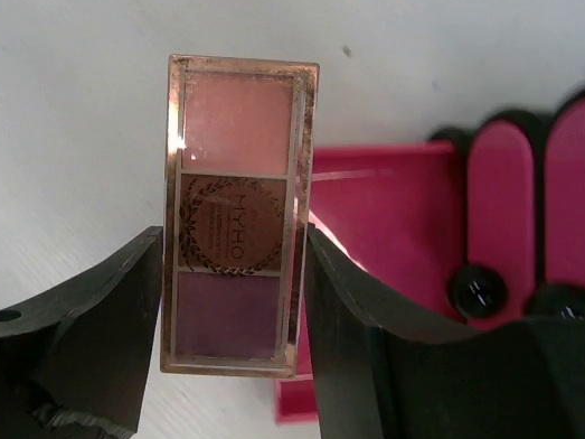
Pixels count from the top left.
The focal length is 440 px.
Measure the eyeshadow palette located at (x=238, y=143) for me, longest side.
Maybe 102 millimetres.
Let me know the depth of the eyeshadow palette located at (x=238, y=143).
Approximately 137 millimetres.
Determine the physical width of the eyeshadow palette located at (x=238, y=143).
That'd be about 45 millimetres.
